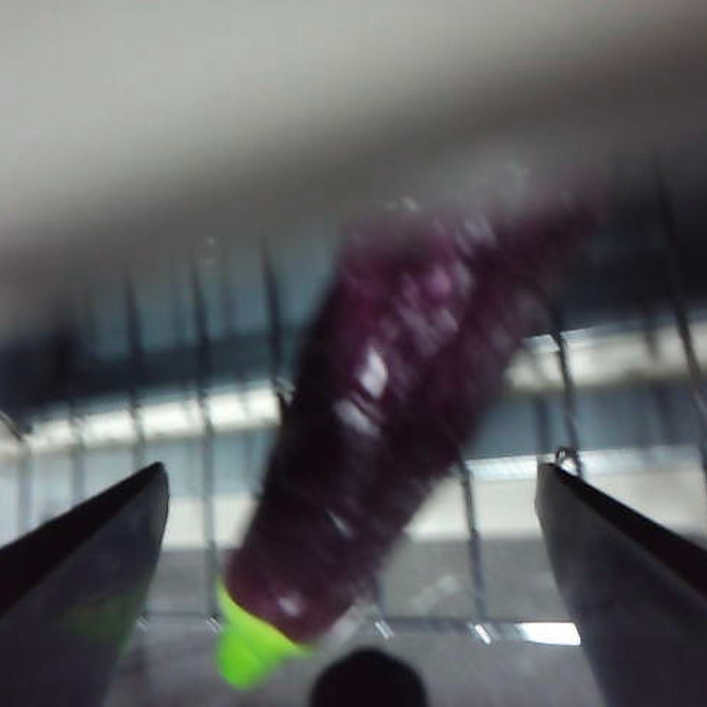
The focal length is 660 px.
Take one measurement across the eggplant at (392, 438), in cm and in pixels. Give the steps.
True span ≈ 3.3 cm
Edges: (295, 384), (448, 469)
Apparent span = √((448 - 295)² + (469 - 384)²) = 175 px
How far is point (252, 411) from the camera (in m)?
0.209
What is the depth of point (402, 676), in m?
0.220
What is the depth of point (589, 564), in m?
0.107
